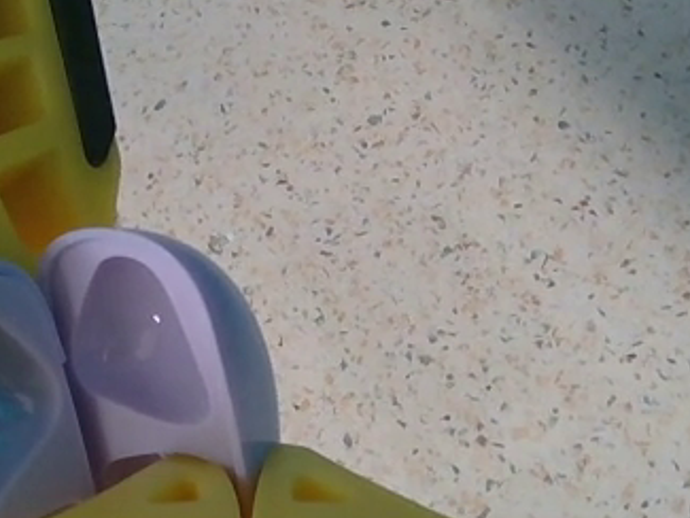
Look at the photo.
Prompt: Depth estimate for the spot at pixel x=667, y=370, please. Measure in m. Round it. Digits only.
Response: 0.26

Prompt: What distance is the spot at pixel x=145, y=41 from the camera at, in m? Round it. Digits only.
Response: 0.33

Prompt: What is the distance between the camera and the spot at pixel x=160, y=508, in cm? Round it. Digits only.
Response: 8

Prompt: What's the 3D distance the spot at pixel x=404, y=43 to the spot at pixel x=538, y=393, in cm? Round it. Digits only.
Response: 13

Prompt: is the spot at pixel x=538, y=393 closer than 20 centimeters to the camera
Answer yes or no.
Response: No

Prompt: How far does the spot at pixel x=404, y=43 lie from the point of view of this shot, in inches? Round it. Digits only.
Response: 12

